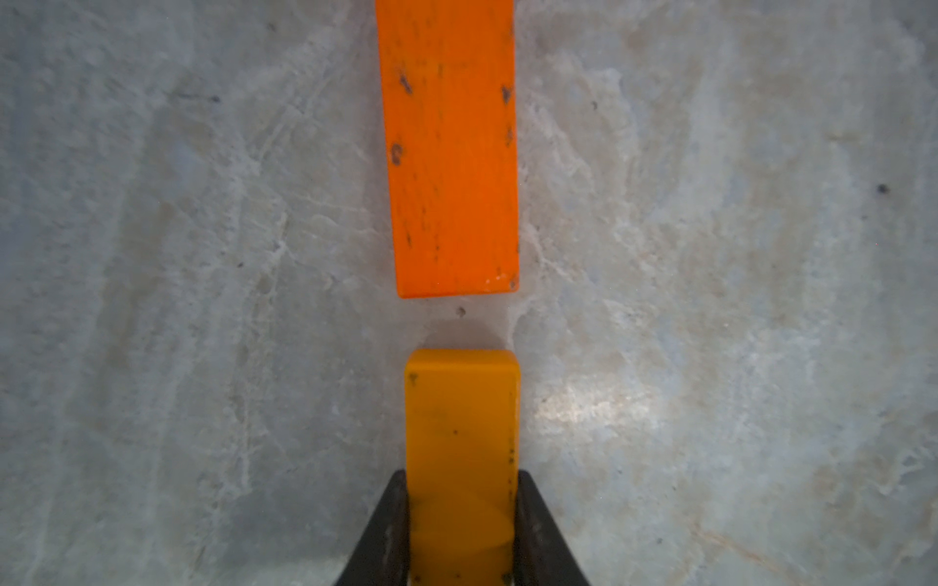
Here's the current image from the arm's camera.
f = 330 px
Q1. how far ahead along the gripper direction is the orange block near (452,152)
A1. approximately 1.6 centimetres

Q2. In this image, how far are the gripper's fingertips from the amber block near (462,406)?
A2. approximately 3.0 centimetres

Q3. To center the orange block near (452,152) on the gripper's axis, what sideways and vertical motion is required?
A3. 0.2 centimetres left, 8.2 centimetres up

